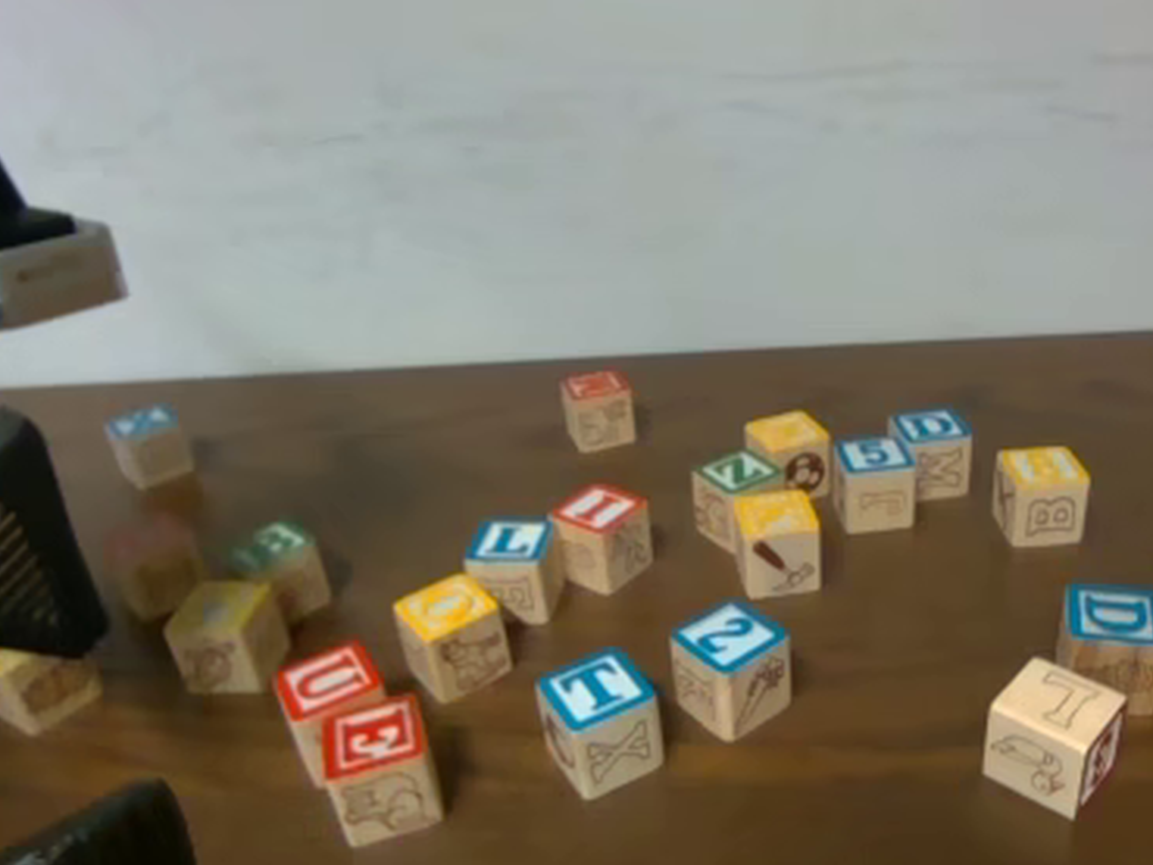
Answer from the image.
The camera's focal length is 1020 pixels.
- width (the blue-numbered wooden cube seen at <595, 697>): 4 centimetres.
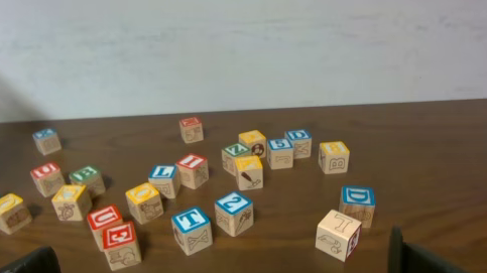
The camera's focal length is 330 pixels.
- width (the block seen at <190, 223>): 4 centimetres.
